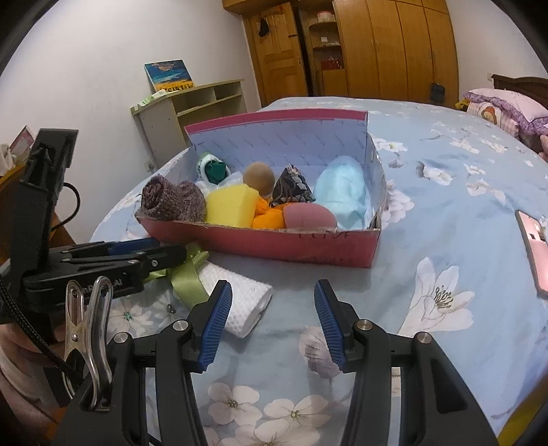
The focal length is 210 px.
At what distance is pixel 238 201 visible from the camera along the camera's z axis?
198 mm

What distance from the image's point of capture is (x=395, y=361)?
6.2 cm

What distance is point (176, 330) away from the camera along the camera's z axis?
7.1 cm

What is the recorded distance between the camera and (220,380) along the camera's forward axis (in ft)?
0.40

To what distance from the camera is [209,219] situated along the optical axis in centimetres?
21.2

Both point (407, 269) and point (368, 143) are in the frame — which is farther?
point (368, 143)

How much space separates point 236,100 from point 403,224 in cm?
224.2

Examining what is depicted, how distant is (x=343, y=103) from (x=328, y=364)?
1046 mm

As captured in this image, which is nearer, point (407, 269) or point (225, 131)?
point (407, 269)

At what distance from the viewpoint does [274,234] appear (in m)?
0.17

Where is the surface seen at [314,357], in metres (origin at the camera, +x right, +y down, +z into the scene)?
(0.029, 0.092, 0.132)

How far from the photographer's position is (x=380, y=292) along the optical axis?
151mm

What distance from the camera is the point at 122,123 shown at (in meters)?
1.06

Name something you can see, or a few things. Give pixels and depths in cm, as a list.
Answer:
- white towel [241, 302]: 15.3 cm

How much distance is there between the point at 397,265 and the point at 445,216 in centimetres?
10.0

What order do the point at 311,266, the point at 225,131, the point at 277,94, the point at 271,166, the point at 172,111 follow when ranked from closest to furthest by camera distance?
the point at 311,266, the point at 225,131, the point at 271,166, the point at 172,111, the point at 277,94

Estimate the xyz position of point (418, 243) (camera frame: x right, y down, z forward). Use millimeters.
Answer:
(138, 12, 168)

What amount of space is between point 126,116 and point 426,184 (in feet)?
5.60
